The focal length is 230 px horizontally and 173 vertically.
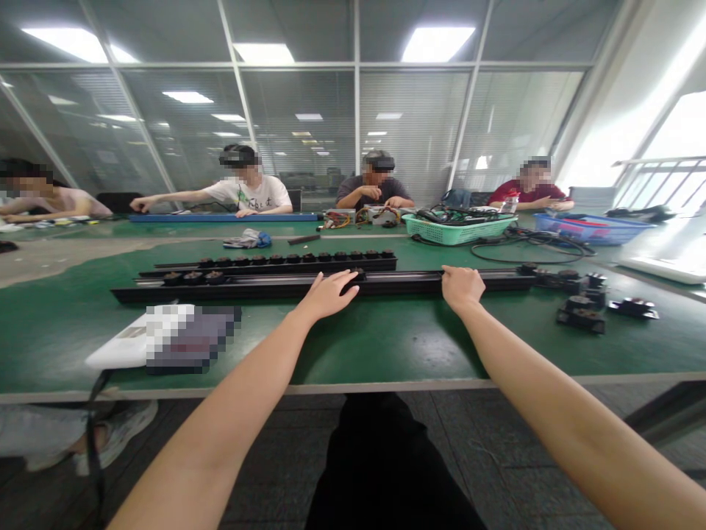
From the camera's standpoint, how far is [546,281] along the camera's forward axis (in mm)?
494

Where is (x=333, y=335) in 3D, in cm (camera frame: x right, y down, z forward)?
(-3.1, 14.8, 35.7)

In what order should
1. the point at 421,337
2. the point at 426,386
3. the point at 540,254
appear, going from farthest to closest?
1. the point at 540,254
2. the point at 421,337
3. the point at 426,386

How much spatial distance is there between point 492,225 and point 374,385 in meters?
0.93

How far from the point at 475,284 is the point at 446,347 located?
153 millimetres

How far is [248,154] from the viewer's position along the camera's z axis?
59.18 inches

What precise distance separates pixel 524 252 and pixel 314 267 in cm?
71.7

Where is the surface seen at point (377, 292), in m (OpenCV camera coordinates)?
(0.052, 0.078, 0.486)

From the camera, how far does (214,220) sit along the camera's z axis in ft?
4.53

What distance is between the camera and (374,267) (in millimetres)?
609

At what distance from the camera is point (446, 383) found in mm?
274

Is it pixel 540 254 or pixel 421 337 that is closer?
pixel 421 337

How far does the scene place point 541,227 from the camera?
1.01m

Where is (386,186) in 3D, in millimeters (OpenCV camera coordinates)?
(253, -777, 1761)

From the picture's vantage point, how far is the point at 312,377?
28.6 centimetres

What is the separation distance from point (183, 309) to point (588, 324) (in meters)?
0.70

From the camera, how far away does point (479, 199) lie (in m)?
2.42

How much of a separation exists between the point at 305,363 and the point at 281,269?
345 millimetres

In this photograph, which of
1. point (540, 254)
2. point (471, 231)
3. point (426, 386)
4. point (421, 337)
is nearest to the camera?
point (426, 386)

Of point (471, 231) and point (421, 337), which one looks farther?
point (471, 231)

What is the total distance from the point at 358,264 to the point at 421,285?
181 mm

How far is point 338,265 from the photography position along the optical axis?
60.6 cm

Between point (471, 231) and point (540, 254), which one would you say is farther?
point (471, 231)
